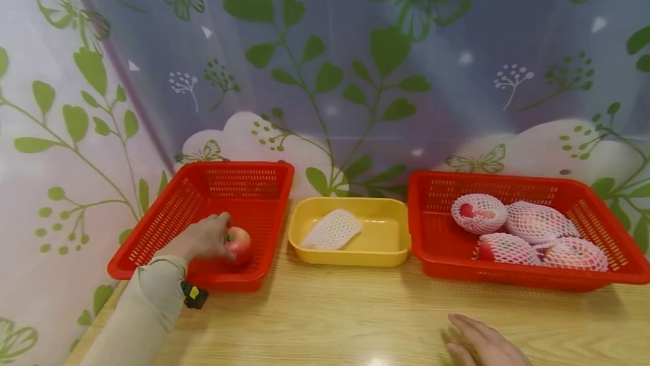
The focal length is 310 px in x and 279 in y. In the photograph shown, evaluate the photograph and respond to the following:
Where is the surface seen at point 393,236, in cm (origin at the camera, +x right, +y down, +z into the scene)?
(14.5, 12.4, 65.1)

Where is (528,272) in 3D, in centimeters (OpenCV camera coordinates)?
(32.7, 16.0, 49.1)

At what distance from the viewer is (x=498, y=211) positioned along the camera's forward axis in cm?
58.9

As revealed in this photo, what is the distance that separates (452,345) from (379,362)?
0.113 metres

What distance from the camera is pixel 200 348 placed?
0.487 meters

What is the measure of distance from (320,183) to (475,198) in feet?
1.118

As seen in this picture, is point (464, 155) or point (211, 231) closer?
point (211, 231)

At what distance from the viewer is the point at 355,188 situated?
0.743 metres

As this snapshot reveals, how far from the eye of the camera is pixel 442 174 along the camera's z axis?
0.653 m

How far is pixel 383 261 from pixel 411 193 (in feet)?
0.523

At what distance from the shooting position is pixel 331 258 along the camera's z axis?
23.67 inches

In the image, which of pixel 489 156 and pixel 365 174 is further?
pixel 365 174

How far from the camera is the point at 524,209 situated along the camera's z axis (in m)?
0.602

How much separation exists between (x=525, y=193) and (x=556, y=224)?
11.1cm

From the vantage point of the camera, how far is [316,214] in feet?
2.215

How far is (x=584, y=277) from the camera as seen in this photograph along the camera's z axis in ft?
1.533

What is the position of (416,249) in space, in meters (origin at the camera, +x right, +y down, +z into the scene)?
(0.153, 0.124, 0.511)

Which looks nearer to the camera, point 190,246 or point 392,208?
point 190,246

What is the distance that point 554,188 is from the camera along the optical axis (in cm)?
63.0

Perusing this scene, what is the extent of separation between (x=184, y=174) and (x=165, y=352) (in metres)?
0.406

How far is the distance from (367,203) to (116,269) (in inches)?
18.99
